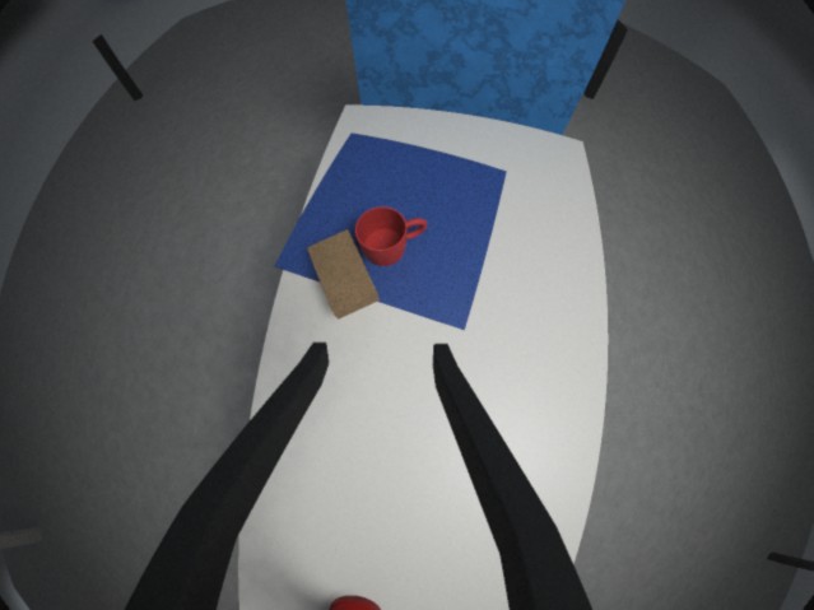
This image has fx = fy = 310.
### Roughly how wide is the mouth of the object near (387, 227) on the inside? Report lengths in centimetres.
approximately 7.1 cm

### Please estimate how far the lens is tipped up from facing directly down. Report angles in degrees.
approximately 16°

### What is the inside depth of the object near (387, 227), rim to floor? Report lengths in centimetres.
approximately 5.7 cm

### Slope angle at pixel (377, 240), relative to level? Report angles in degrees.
approximately 1°

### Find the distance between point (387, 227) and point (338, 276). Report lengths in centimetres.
approximately 12.3 cm

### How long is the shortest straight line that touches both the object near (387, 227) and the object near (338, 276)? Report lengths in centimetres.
approximately 0.6 cm

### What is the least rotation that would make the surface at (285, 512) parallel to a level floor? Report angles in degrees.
approximately 0°

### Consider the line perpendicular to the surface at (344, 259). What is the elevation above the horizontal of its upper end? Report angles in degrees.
approximately 90°

